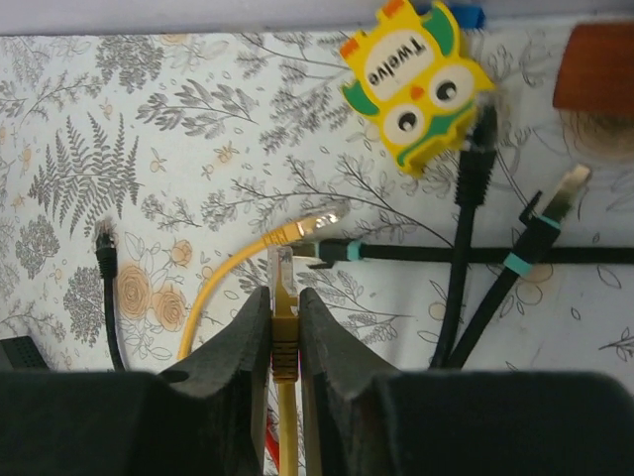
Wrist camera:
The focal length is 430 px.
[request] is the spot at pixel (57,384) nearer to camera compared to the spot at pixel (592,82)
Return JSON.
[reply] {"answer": true}
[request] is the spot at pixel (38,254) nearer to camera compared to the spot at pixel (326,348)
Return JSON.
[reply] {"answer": false}
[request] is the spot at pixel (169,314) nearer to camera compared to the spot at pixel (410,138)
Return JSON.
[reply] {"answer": false}
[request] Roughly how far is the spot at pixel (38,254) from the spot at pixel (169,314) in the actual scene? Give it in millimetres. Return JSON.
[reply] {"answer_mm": 175}
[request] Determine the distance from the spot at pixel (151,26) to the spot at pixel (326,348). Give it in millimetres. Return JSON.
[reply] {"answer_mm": 290}
